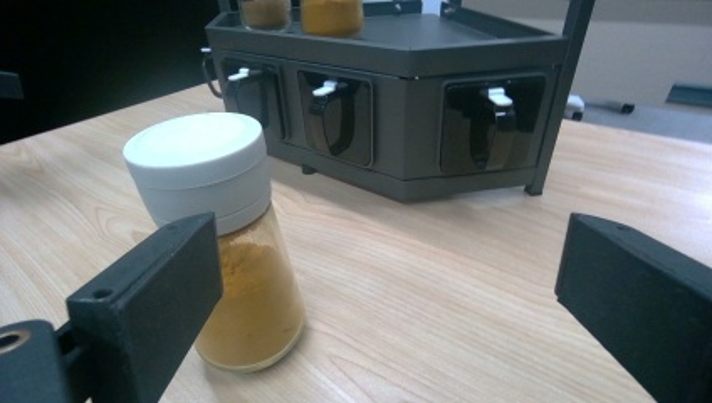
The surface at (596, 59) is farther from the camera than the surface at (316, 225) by 96.9cm.
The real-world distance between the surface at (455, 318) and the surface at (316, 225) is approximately 15.1cm.
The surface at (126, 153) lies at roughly 15.0cm from the camera.
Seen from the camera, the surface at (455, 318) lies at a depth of 24.2cm.
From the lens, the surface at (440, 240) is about 30.8cm away.
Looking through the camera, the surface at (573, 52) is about 27.8cm away.
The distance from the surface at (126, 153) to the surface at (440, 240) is 23.6cm.
